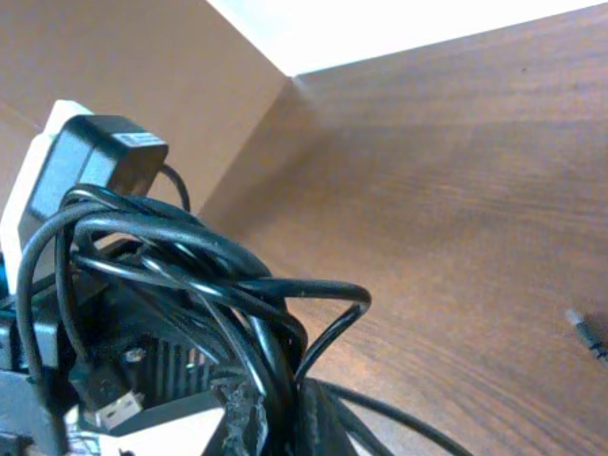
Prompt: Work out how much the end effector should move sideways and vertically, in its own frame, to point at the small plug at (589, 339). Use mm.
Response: Right by 195 mm and down by 108 mm.

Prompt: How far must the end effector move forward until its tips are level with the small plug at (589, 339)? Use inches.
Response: 6.4 in.

